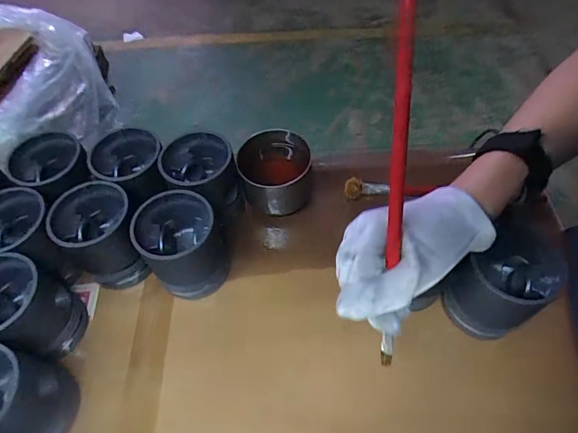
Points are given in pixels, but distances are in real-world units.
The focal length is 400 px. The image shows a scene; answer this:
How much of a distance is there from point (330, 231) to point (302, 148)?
0.125m

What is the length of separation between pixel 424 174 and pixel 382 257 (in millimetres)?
377

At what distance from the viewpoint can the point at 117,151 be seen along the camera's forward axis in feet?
1.843

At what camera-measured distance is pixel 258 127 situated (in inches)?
95.91

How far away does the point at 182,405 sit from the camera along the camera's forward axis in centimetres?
45.2

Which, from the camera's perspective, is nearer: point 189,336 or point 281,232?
point 189,336

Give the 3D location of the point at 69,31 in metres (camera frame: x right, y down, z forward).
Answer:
(-1.132, -0.950, 2.067)

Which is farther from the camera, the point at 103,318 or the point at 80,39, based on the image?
the point at 80,39

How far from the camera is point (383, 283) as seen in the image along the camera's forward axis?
274 millimetres

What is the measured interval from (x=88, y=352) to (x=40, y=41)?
1.931 meters

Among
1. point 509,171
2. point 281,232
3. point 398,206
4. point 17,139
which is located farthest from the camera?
point 17,139

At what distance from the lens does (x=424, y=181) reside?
61.6cm

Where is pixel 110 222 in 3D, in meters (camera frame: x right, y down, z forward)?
(-0.235, 0.008, 0.527)

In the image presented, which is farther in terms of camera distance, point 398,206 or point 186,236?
point 186,236

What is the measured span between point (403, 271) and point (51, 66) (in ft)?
6.914

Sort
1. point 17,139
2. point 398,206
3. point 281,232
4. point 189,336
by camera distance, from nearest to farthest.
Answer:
point 398,206, point 189,336, point 281,232, point 17,139

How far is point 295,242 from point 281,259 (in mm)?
34

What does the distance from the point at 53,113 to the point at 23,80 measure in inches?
8.53

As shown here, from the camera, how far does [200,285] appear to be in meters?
0.501

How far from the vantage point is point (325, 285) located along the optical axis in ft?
1.708

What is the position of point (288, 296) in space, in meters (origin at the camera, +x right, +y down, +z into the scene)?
(0.000, 0.104, 0.519)

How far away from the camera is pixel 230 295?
20.17 inches

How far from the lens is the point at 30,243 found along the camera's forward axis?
50.3 cm
